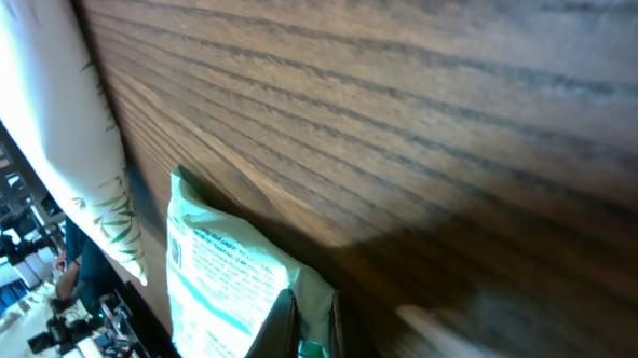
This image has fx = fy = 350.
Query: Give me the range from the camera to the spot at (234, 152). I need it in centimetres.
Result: 11.4
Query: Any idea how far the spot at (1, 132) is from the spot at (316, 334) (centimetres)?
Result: 43.3
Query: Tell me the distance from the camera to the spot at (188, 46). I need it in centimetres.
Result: 10.7
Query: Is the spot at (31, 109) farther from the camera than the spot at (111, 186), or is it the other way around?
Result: spot at (111, 186)
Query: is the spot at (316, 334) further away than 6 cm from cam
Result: yes
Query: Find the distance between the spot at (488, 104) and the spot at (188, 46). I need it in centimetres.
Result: 9.0
